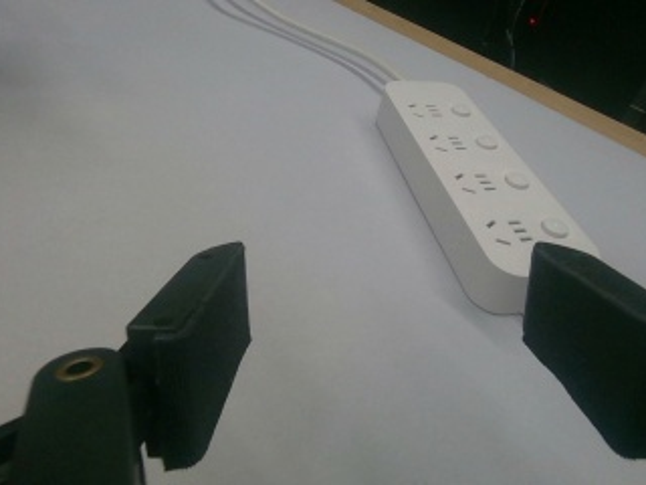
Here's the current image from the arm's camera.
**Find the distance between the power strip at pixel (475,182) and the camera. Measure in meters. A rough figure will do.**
0.25 m

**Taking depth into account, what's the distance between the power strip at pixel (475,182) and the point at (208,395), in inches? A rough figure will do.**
9 in

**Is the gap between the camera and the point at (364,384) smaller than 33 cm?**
Yes

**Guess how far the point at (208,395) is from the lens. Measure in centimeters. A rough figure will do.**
8 cm

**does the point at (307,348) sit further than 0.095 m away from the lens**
Yes

